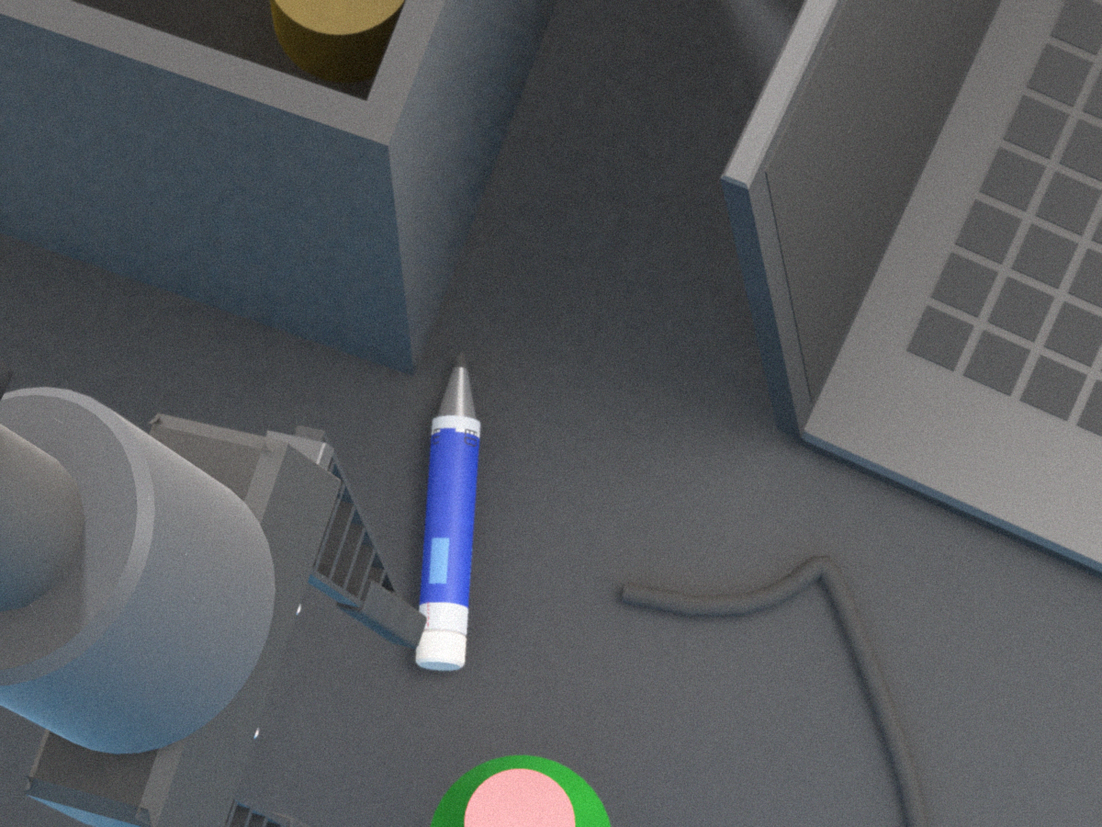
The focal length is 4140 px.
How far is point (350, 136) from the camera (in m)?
1.082
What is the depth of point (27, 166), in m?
1.219
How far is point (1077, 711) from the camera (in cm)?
126.2
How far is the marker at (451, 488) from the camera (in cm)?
131.1
